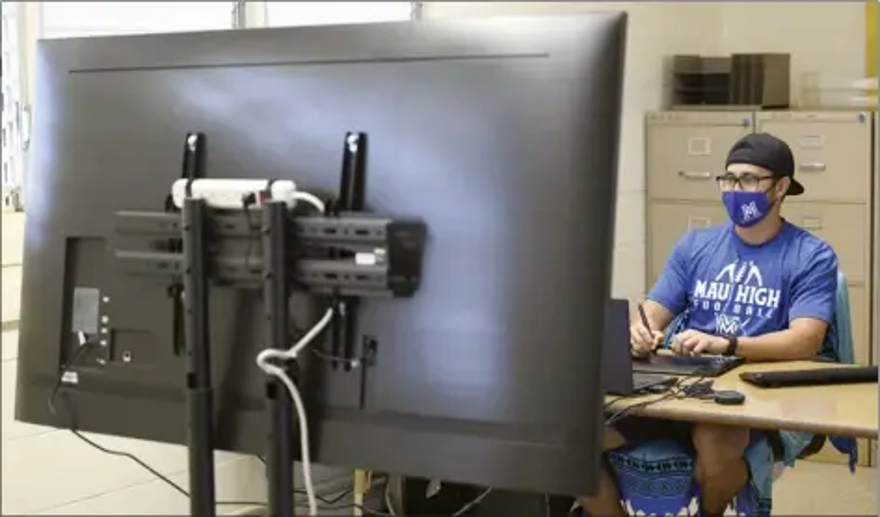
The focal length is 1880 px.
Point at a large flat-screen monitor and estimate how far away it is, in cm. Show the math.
Pixel: (425, 159)
Edges: (28, 203), (609, 259)
Span in the image = √((609 − 28)² + (259 − 203)²) = 584 px
Physical span ≈ 124.0 cm
Distance from the camera = focal length × physical span / span in the image = 1880 × 124.0 / 584 = 399.2 cm
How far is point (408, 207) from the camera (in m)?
3.99
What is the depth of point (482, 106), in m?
3.92
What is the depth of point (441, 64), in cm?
396.3
